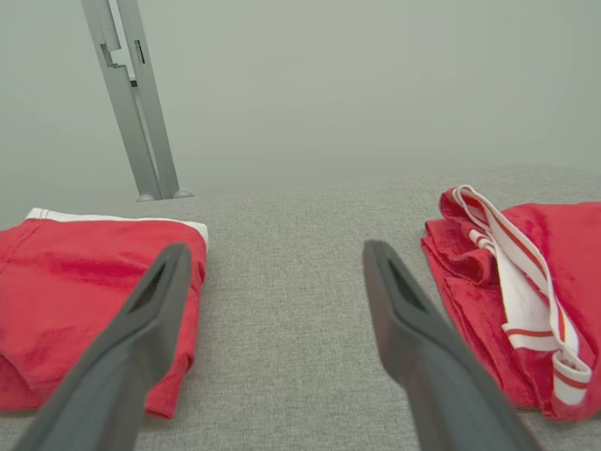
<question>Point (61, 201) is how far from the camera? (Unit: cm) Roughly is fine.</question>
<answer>Approx. 77 centimetres</answer>
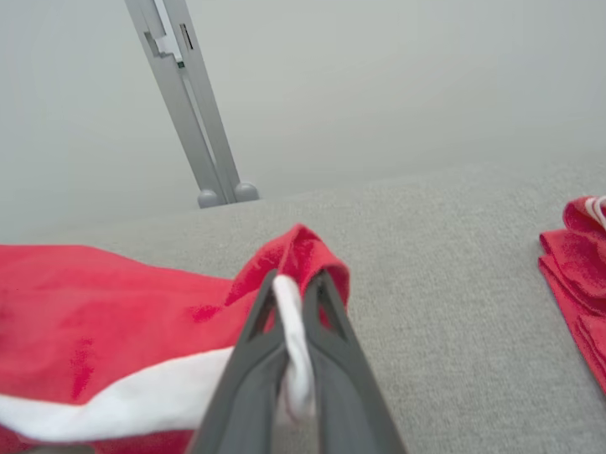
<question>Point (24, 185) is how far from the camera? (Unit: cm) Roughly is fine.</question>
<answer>Approx. 74 centimetres</answer>
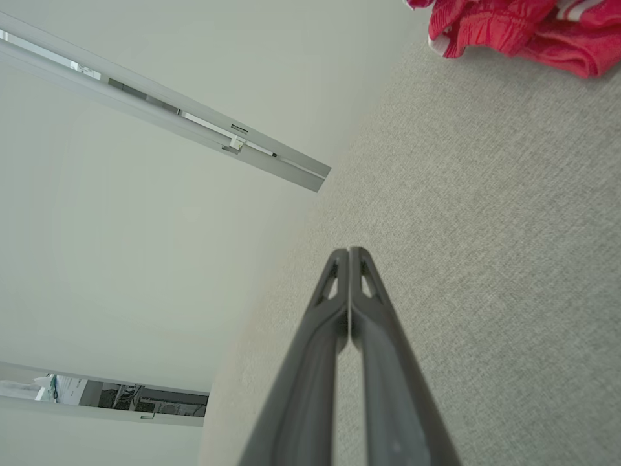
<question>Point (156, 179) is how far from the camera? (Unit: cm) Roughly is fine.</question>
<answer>Approx. 77 centimetres</answer>
